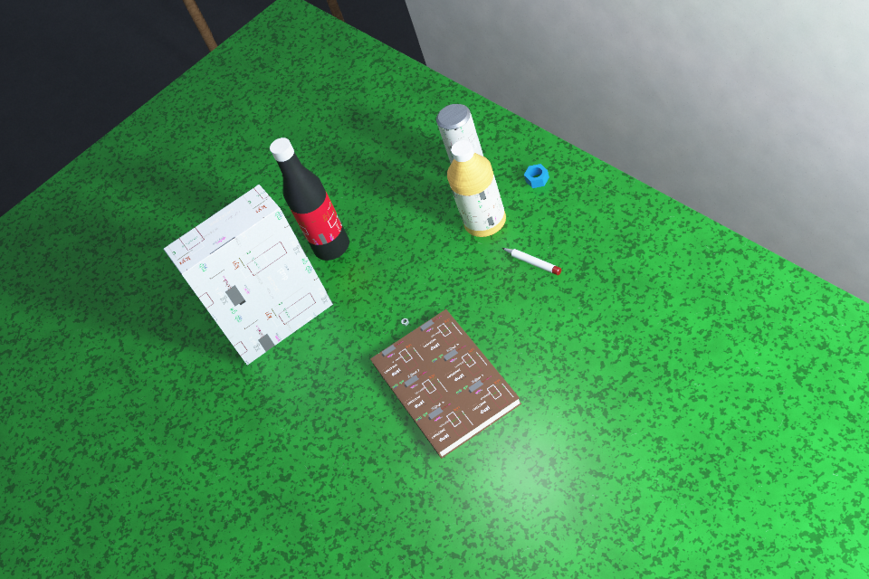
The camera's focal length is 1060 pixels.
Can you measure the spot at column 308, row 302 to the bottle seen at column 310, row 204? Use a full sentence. The distance of the spot at column 308, row 302 from the bottle seen at column 310, row 204 is about 0.5ft.
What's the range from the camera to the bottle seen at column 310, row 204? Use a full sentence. The z-distance from the camera to the bottle seen at column 310, row 204 is 5.1ft.
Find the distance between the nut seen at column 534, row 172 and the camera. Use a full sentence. From where the picture was taken, the nut seen at column 534, row 172 is about 5.4ft away.
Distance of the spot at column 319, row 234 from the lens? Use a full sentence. The spot at column 319, row 234 is at a depth of 5.3ft.
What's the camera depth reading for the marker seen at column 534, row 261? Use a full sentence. From the lens, the marker seen at column 534, row 261 is about 5.1ft away.
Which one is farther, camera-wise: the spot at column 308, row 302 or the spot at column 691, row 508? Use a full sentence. Between the spot at column 308, row 302 and the spot at column 691, row 508, the more distant from the lens is the spot at column 308, row 302.
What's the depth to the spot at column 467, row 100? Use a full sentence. The spot at column 467, row 100 is at a depth of 5.9ft.
